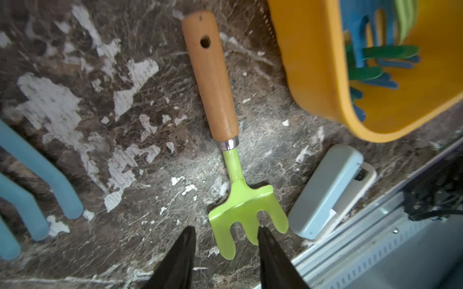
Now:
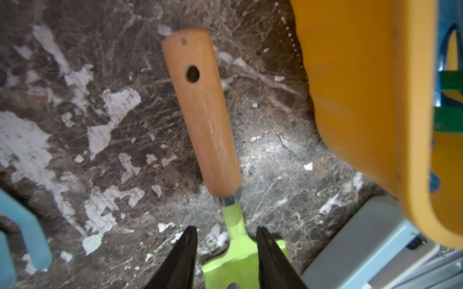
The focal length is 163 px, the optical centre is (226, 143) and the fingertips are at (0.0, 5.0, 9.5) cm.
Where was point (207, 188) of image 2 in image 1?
[214, 136]
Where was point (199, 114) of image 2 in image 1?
[209, 72]
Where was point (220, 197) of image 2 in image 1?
[225, 141]
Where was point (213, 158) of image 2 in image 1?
[219, 108]
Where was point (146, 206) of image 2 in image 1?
[161, 161]
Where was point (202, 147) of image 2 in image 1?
[211, 99]
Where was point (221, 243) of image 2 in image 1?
[223, 193]
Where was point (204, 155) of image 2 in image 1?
[212, 106]
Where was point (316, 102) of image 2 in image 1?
[287, 69]
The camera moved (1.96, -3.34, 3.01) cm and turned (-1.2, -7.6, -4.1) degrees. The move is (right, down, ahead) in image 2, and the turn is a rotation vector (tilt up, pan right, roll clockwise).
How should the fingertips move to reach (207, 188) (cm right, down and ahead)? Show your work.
Match in image 1: (214, 136)
Lens distortion: small
Corrected for the turn = (214, 136) rotated by (1.2, 7.6, 4.1) degrees = (236, 133)
Shift in y = 133 − 188 = -55 px
Pixels from centre = 133 − 143 = -10 px
Depth = (focal length × move down − pixels from centre × move ahead) ÷ shift = (163 × (-3.34) − (-10) × 3.01) ÷ (-55) = (-544.42 − (-30.1)) ÷ (-55) = -514.32 ÷ (-55) = 9.4 cm
Right of the camera ≈ -1.1 cm
Down from the camera ≈ 2.4 cm
From the fingertips = (right, down, depth) − fingertips = (-1.1, 2.4, 9.4) − (0.0, 5.0, 9.5) = (-1.1, -2.6, -0.1) cm
Is that point where the fingertips would close? no
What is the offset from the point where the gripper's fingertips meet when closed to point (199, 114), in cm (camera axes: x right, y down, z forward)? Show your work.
Match in image 1: (209, 72)
Lens distortion: small
Corrected for the turn = (209, 72) rotated by (1.2, 7.6, 4.1) degrees = (236, 68)
Shift in y = 68 − 114 = -46 px
Pixels from centre = 68 − 143 = -75 px
Depth = (focal length × move down − pixels from centre × move ahead) ÷ shift = (163 × (-3.34) − (-75) × 3.01) ÷ (-46) = (-544.42 − (-225.75)) ÷ (-46) = -318.67 ÷ (-46) = 6.9 cm
Right of the camera = (x − centre x) × depth ÷ focal length = (199 − 226) × 6.9 ÷ 163 = -1.1 cm
Down from the camera = (y − centre y) × depth ÷ focal length = (114 − 143) × 6.9 ÷ 163 = -1.2 cm
From the fingertips = (right, down, depth) − fingertips = (-1.1, -1.2, 6.9) − (0.0, 5.0, 9.5) = (-1.1, -6.2, -2.6) cm
Is that point where the fingertips would close? no
